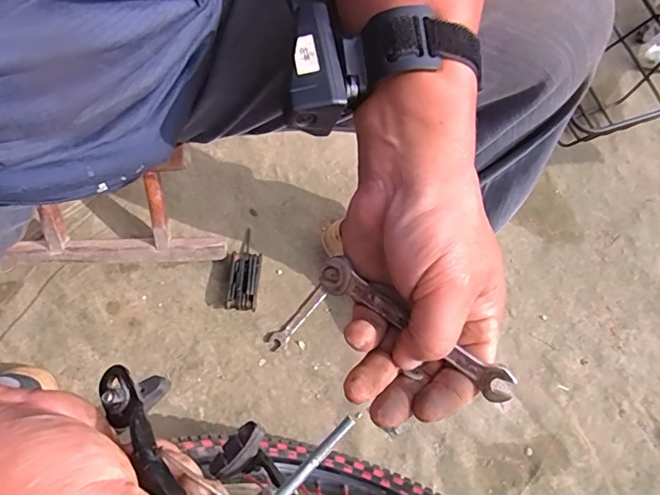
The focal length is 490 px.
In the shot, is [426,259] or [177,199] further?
[177,199]

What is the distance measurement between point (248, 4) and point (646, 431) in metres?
0.76

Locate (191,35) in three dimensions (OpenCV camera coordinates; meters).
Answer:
(-0.084, -0.129, 0.298)

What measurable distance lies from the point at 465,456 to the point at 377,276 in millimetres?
514

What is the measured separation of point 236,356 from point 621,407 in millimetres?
560

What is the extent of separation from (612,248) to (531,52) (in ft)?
1.94

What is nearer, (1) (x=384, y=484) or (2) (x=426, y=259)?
(2) (x=426, y=259)

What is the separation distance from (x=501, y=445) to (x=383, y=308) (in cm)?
52.5

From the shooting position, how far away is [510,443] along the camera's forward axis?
0.69 meters

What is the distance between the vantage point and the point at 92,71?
24.3 centimetres

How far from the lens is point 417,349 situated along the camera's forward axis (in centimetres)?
24.2

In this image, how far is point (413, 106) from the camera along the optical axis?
10.22 inches

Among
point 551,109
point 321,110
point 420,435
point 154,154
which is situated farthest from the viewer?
point 420,435

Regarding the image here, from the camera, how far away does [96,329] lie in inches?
27.17

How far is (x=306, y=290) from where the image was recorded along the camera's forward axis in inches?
28.96

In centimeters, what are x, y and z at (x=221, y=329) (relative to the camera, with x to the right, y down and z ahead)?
(-15.7, 11.8, 70.9)

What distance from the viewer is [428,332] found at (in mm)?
236

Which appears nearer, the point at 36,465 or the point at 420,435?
the point at 36,465

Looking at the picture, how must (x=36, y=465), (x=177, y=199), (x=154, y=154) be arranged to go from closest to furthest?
(x=36, y=465) → (x=154, y=154) → (x=177, y=199)

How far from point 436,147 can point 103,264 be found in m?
0.60

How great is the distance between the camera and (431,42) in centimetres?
25.6

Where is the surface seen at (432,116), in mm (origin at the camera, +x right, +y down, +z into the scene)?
(53, -68, 255)

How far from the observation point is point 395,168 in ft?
0.85
